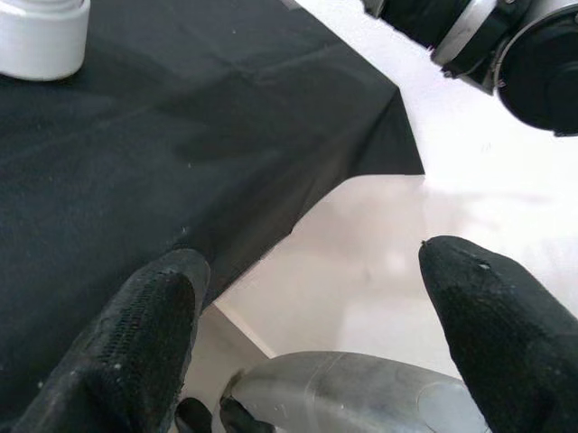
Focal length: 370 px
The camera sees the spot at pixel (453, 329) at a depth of 8.3 cm.
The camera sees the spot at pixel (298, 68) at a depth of 42.8 cm.
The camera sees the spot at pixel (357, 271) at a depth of 63.2 cm.
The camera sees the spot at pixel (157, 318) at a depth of 7.1 cm.
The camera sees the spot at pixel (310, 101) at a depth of 40.1 cm.
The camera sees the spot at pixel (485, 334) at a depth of 7.2 cm.
